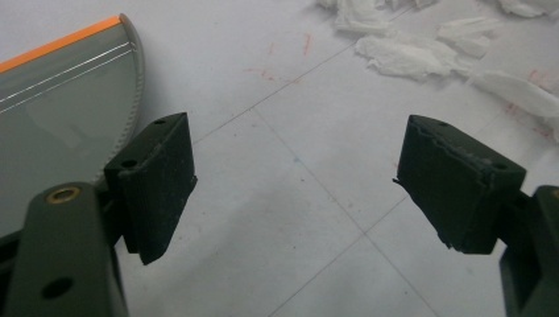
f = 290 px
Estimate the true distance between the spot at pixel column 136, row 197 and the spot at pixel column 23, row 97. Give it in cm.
around 16.5 cm
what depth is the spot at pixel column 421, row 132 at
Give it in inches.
around 3.6 in
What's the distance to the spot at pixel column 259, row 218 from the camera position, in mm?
around 141 mm
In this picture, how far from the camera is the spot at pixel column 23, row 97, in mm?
around 174 mm
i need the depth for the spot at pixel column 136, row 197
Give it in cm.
around 7.2 cm
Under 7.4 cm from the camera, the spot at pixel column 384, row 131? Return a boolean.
false
